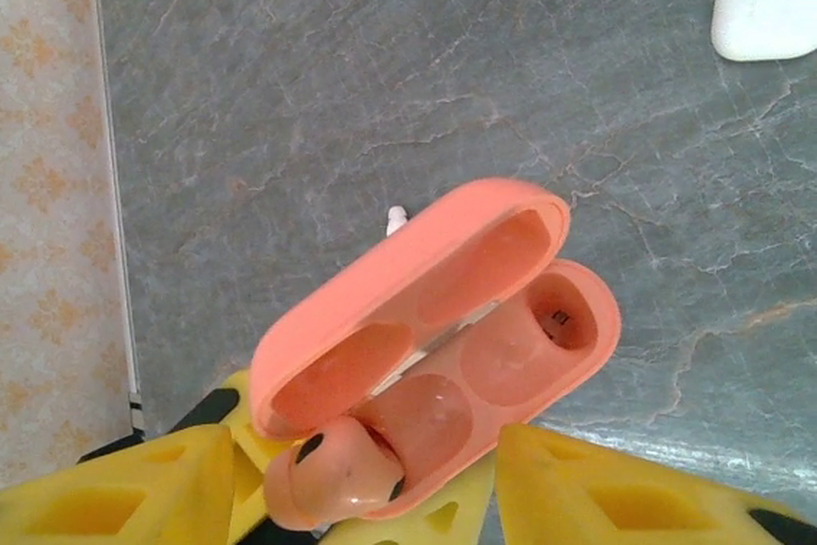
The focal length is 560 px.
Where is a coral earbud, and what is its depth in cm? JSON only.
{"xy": [343, 473], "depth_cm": 9.4}
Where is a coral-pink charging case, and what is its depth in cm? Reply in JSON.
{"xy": [458, 330], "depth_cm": 9.8}
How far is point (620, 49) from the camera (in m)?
0.292
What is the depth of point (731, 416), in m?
0.278
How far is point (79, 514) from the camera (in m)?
0.071
